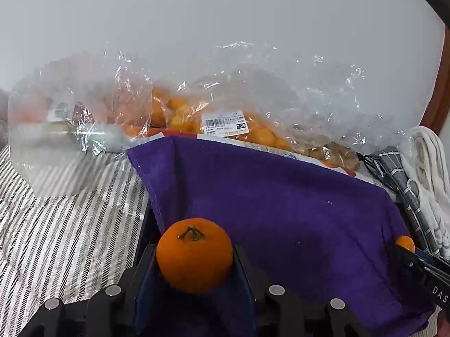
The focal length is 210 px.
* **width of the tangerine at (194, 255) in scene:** 0.039 m.
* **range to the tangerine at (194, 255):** 0.098 m.
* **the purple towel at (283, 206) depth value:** 0.205 m.
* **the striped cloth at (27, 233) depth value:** 0.141 m.
